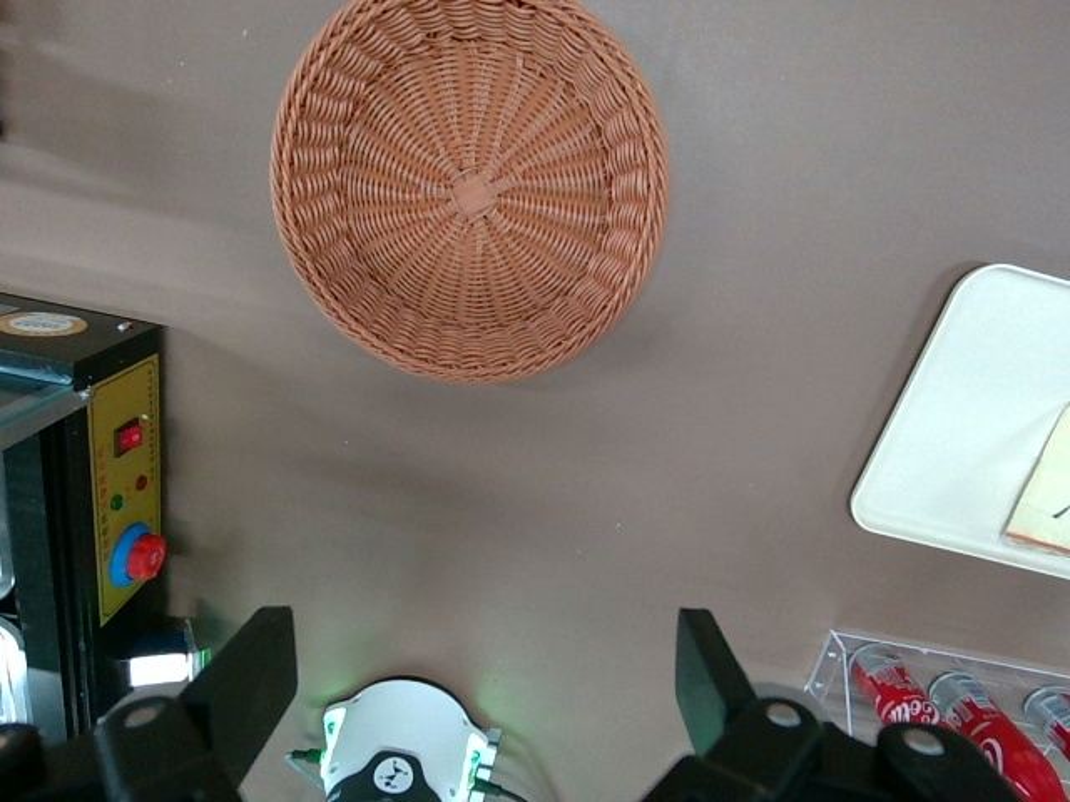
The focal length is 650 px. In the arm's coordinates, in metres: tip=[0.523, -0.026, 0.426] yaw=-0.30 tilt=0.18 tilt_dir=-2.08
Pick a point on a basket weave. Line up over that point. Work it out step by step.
Basket weave: at (470, 146)
Where the gripper would land: (540, 307)
Offset right in the image ≈ -0.053 m
Offset up in the image ≈ 0.128 m
Image right, in the arm's axes = (cos(yaw), sin(yaw)) = (cos(-0.30), sin(-0.30)) = (0.955, -0.296)
Image up, in the arm's axes = (-sin(yaw), cos(yaw)) = (0.296, 0.955)
Move = offset right * image right + offset up * image up = -0.053 * (0.955, -0.296) + 0.128 * (0.296, 0.955) = (-0.013, 0.138) m
New position = tip + move = (0.523, -0.026) + (-0.013, 0.138) = (0.510, 0.112) m
Distance to move = sqrt((-0.013)^2 + 0.138^2) = 0.139 m
Lined up to begin with (within 0.02 m)? 0.139 >= 0.02, so no
